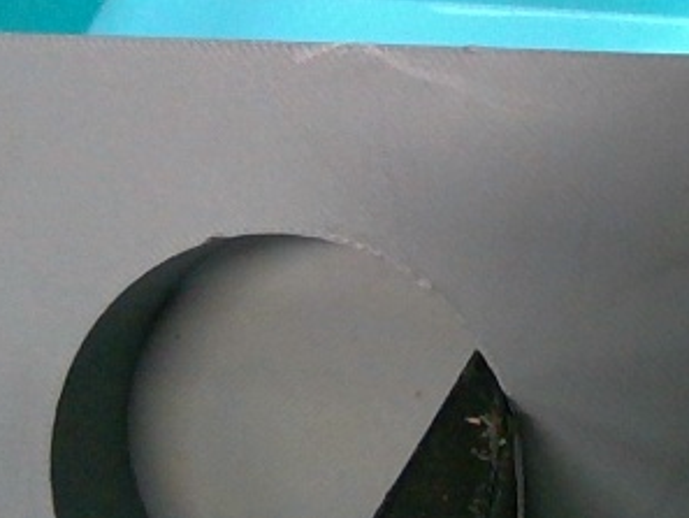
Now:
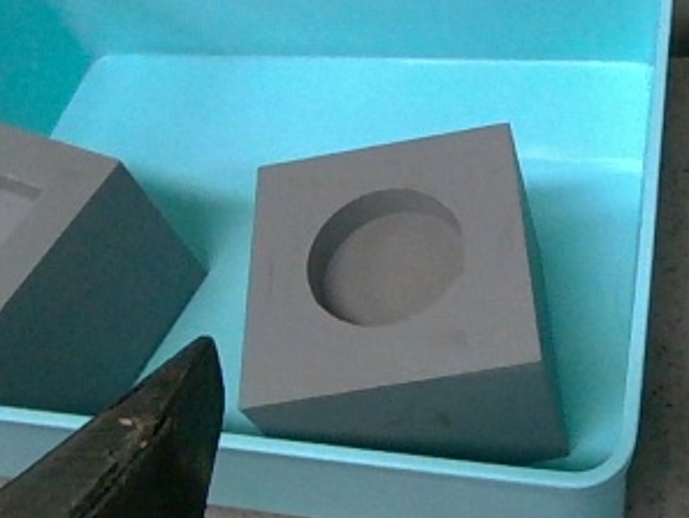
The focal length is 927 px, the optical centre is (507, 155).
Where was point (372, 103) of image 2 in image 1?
hidden
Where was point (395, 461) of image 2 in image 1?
out of view
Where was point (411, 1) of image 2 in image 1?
out of view
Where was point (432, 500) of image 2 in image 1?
out of view
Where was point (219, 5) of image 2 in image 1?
out of view
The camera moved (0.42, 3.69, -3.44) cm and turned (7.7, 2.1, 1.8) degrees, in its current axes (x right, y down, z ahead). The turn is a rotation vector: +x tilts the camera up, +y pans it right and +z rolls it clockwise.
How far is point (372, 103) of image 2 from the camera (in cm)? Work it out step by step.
Same point in image 1: hidden, so can't triangulate
Estimated depth: about 44.2 cm
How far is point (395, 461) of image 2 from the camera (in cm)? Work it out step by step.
Same point in image 1: out of view, so can't triangulate
Estimated depth: about 22.9 cm
